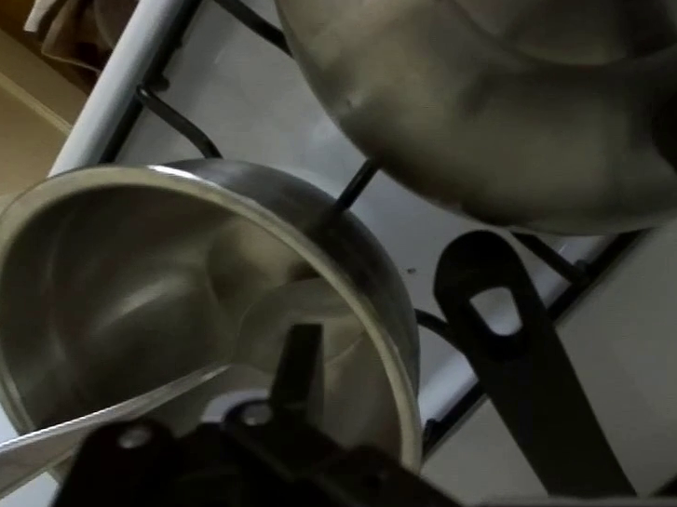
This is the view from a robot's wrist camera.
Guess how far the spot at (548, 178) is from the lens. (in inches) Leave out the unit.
7.6
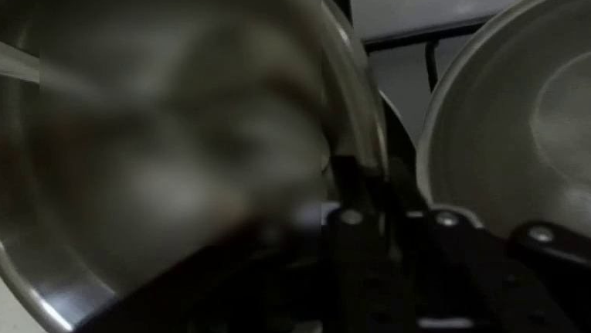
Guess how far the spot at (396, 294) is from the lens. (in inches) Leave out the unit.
3.8
